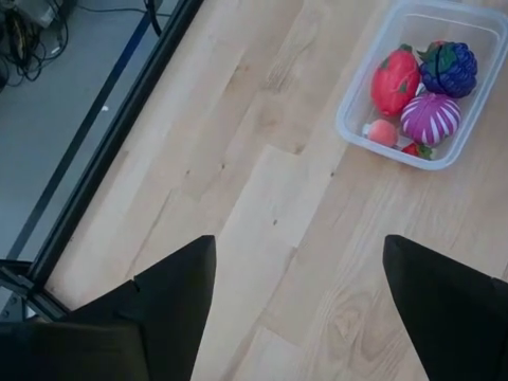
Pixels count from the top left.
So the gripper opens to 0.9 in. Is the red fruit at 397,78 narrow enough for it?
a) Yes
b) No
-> b
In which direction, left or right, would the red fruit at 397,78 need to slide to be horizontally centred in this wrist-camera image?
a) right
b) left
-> b
